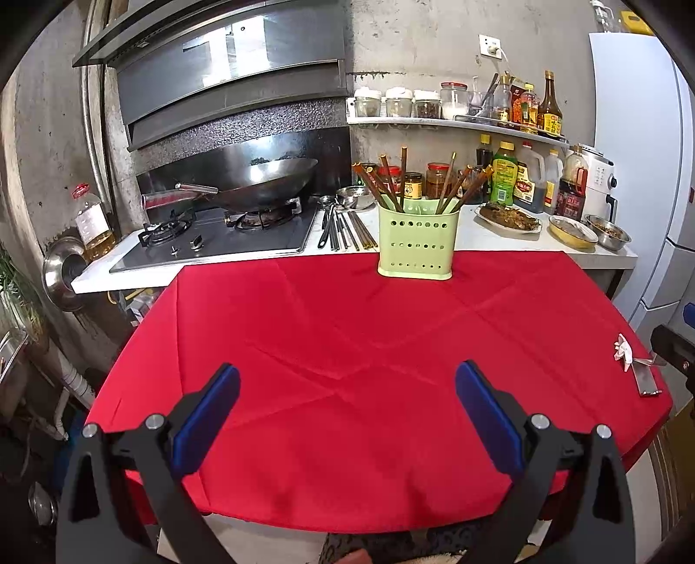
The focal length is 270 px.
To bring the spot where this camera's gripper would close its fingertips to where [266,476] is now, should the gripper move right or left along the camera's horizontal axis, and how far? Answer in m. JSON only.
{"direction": "left", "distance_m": 0.083}

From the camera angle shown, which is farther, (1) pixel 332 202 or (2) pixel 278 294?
(1) pixel 332 202

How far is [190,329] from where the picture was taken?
1.332 ft

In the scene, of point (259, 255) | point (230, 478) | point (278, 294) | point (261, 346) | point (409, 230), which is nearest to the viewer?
point (230, 478)

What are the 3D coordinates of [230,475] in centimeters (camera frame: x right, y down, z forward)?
(-12.4, 19.6, 21.8)

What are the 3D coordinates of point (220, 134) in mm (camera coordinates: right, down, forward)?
(-455, -573, 767)

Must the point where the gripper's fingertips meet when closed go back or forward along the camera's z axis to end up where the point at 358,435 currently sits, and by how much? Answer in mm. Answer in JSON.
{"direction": "forward", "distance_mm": 129}

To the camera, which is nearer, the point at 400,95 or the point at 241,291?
the point at 241,291

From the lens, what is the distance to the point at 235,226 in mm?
735

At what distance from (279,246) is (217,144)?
56.2cm

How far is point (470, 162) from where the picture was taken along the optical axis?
32.08 inches

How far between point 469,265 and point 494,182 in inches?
21.09

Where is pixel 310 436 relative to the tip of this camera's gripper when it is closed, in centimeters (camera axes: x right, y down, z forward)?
(-4.0, 12.2, 13.0)

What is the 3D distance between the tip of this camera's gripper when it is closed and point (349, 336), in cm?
25.2

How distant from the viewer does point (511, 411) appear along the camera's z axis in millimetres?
71

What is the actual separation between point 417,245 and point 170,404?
1.523ft

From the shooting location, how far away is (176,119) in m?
0.68

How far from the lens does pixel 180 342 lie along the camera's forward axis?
38.2 cm

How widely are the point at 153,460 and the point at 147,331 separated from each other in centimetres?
48.4

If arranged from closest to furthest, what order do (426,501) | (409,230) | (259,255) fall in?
(426,501), (409,230), (259,255)

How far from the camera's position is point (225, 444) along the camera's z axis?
24.8cm

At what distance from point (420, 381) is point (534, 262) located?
429 mm

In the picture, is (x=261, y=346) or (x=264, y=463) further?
(x=261, y=346)

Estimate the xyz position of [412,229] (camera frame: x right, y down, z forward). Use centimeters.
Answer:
(11.0, -10.6, 43.0)

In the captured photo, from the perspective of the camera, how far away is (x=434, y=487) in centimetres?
20.2

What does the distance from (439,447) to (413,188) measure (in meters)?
0.80

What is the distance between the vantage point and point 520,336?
346mm
